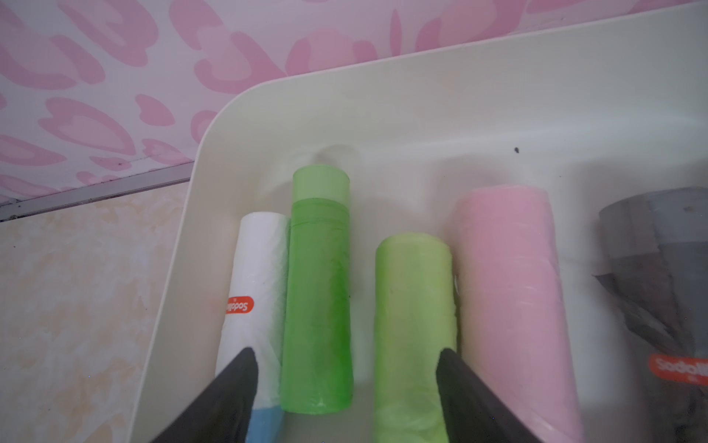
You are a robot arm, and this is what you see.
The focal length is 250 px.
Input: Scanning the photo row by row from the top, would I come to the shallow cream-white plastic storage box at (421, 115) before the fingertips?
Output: Yes.
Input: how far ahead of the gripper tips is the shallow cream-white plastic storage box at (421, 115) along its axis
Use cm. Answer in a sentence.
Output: Depth-wise, along the approach, the shallow cream-white plastic storage box at (421, 115) lies in front of the fingers by 13.1 centimetres.
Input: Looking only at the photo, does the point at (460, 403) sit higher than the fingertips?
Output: No.
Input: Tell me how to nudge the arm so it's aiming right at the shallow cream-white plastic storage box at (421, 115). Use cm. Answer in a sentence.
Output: Before approaching the shallow cream-white plastic storage box at (421, 115), the arm must first move 5.5 centimetres to the right and 7.1 centimetres up.
